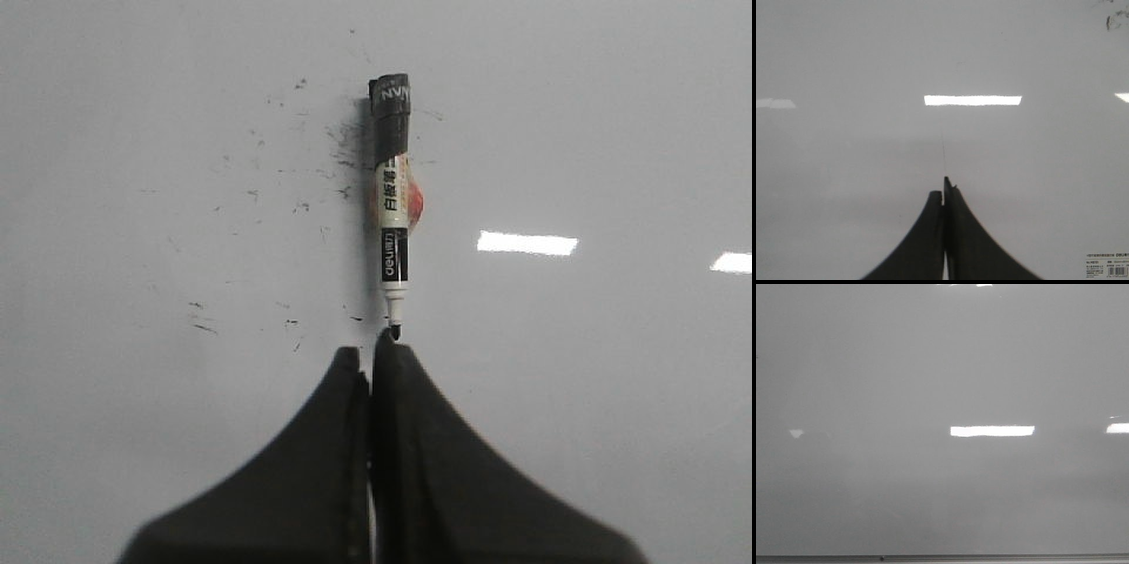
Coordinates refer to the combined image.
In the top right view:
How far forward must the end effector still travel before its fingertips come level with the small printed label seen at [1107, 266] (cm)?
approx. 14.5 cm
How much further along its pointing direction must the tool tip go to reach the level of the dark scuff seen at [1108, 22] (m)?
approx. 0.229 m
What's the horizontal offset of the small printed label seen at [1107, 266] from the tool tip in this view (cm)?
right 17.6 cm
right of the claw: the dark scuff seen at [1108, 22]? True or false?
true
